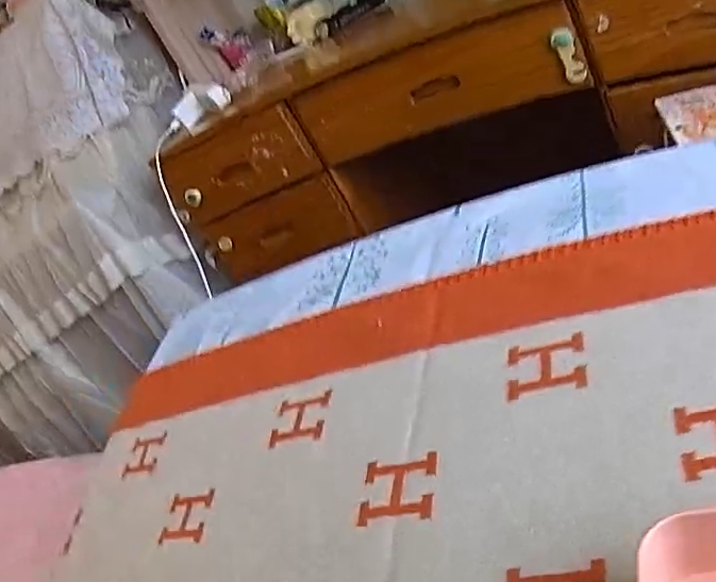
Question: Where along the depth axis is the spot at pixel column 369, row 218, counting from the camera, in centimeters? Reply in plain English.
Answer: In this image, the depth of the spot at pixel column 369, row 218 is roughly 125.4 centimeters.

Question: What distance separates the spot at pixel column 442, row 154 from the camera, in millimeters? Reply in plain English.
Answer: The distance from the camera to the spot at pixel column 442, row 154 is 1147 millimeters.

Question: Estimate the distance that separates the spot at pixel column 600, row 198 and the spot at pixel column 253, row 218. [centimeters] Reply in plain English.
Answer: The vector from the spot at pixel column 600, row 198 to the spot at pixel column 253, row 218 has a length of 91.5 centimeters.

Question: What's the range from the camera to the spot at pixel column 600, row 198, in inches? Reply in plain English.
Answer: The range from the camera to the spot at pixel column 600, row 198 is 18.4 inches.

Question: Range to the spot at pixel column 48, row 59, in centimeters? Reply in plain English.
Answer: The distance between the lens and the spot at pixel column 48, row 59 is 129.8 centimeters.

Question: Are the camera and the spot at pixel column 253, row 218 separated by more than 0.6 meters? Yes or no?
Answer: yes

